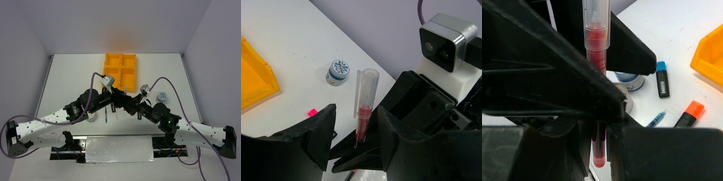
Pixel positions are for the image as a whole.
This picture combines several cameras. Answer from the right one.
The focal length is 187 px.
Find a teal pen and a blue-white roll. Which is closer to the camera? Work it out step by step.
Teal pen: pixel (655, 119), depth ≈ 40.1 cm
Blue-white roll: pixel (631, 80), depth ≈ 45.4 cm
Comparison: 40.1 < 45.4
Answer: teal pen
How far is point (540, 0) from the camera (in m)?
0.13
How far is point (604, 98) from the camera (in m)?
0.08
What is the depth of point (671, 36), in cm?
56.0
